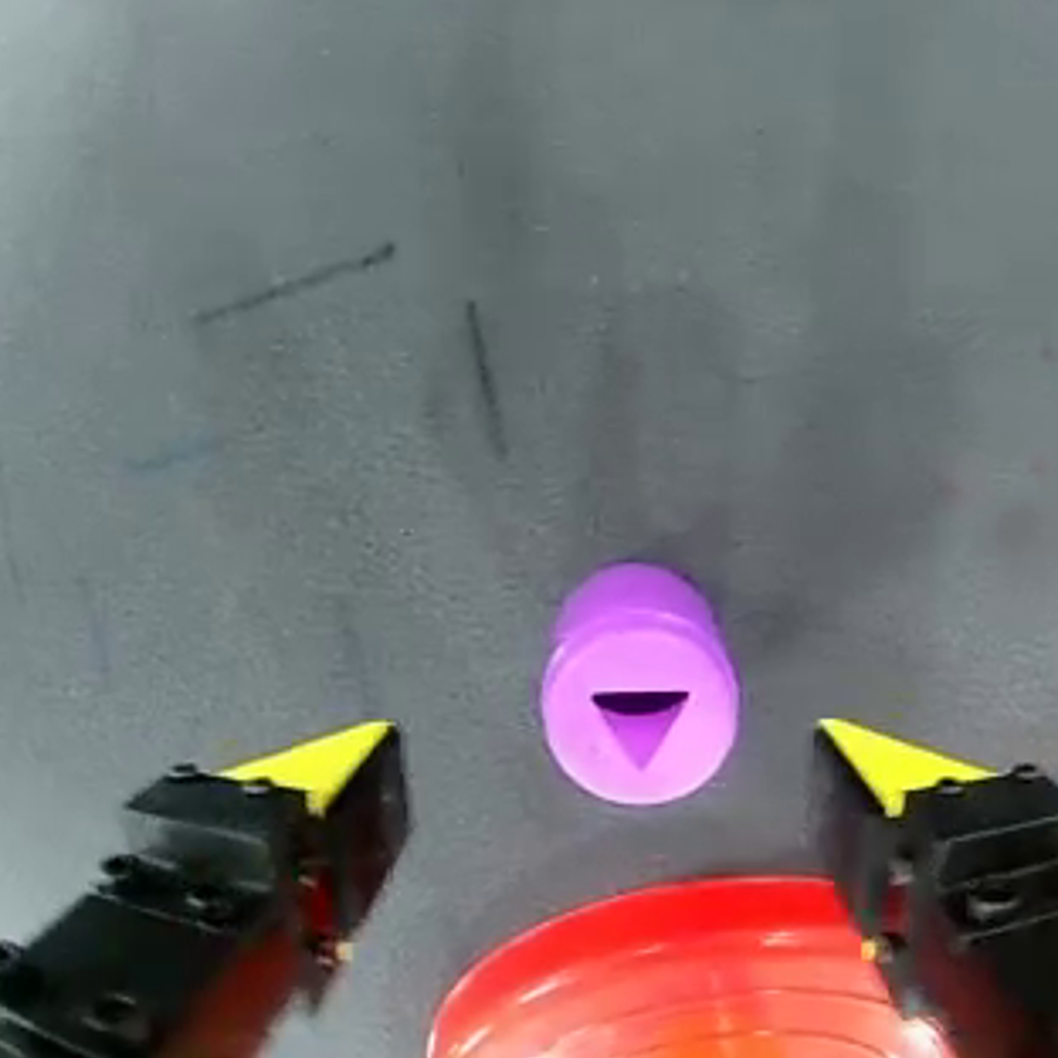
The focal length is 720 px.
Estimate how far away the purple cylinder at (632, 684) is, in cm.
10.8
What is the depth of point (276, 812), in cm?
6.7
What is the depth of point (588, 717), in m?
0.106
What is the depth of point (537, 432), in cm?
15.5
